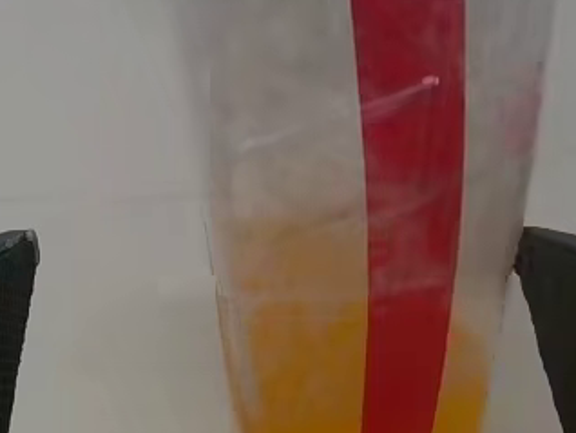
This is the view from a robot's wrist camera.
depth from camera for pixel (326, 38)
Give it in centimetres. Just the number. 8.4
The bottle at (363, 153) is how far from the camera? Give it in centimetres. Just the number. 9.1
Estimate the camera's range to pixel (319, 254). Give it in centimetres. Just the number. 9.7
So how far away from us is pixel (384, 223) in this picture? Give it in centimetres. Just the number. 9.5
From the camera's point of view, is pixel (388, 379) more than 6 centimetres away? Yes
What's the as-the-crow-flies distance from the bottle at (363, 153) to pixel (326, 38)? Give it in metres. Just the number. 0.015
